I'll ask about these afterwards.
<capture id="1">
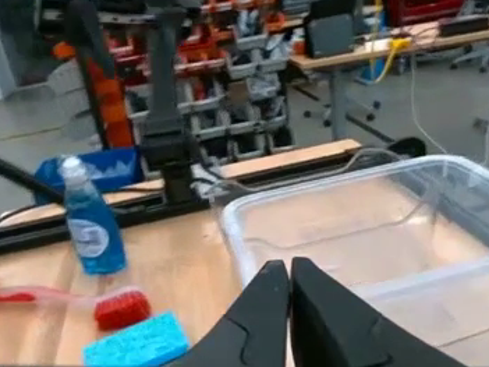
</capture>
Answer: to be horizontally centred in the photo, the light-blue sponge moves right.
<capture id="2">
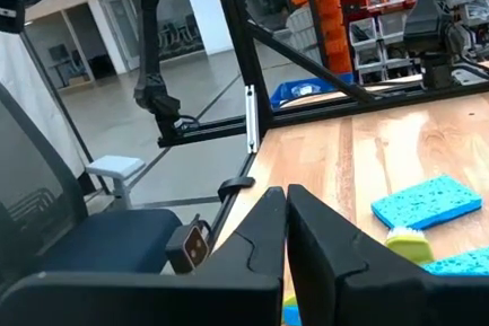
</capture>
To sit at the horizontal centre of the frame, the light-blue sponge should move left.
